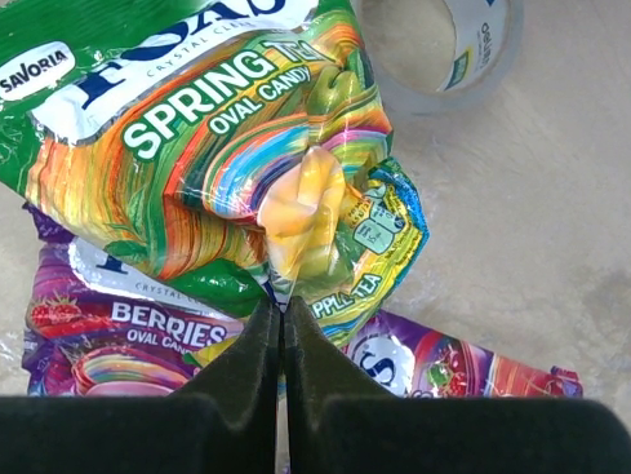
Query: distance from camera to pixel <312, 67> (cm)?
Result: about 14.3 cm
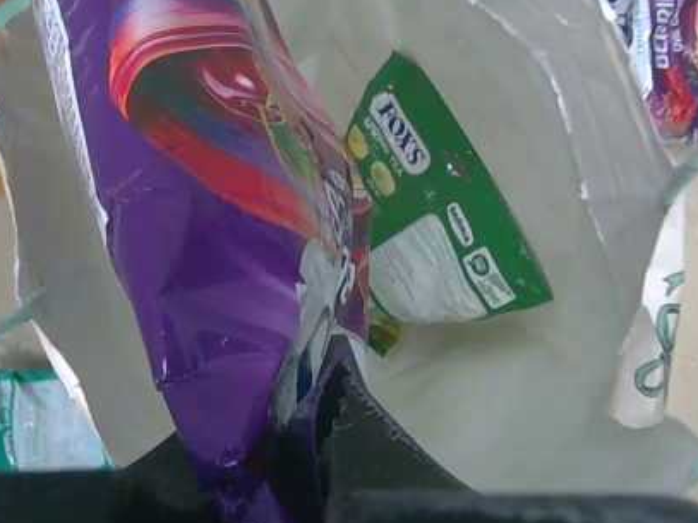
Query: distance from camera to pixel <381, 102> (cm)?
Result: about 32.6 cm
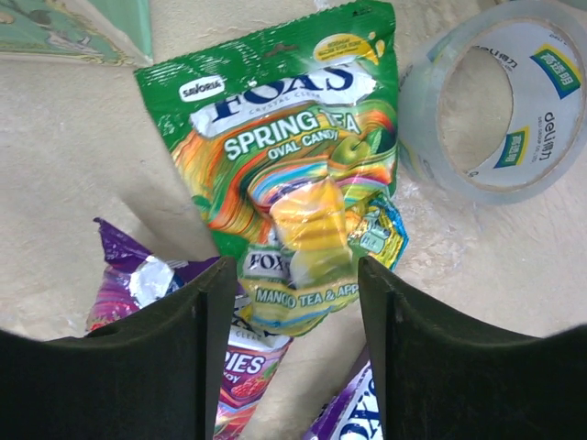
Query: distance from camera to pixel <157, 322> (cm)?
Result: about 8.1 cm
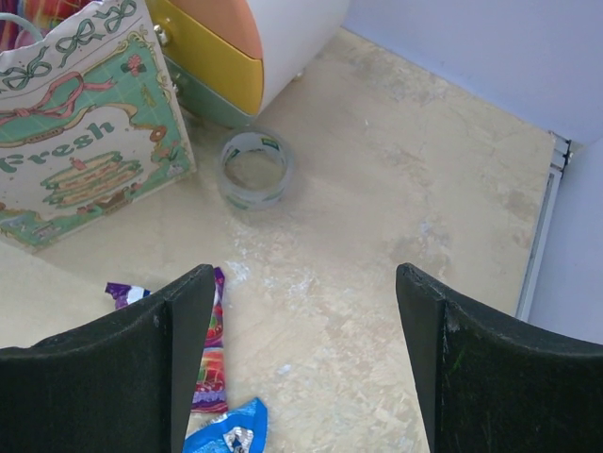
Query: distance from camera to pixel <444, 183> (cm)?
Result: about 52.8 cm
